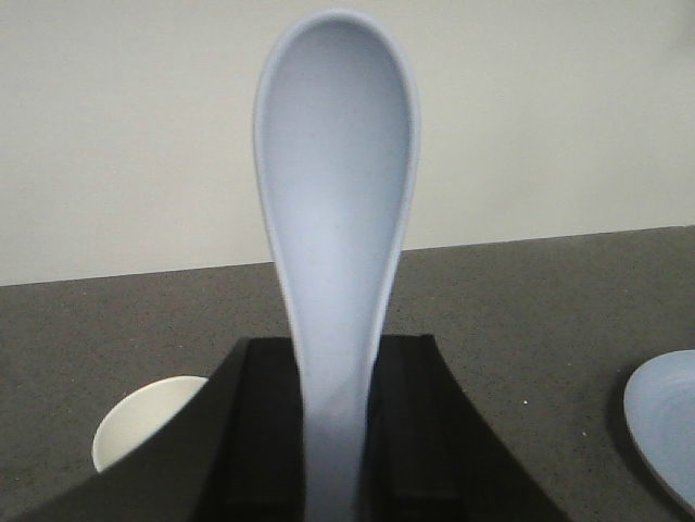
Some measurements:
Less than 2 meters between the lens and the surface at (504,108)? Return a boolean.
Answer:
True
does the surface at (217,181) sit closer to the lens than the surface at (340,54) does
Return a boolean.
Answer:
False
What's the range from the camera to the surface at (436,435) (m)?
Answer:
0.079 meters.
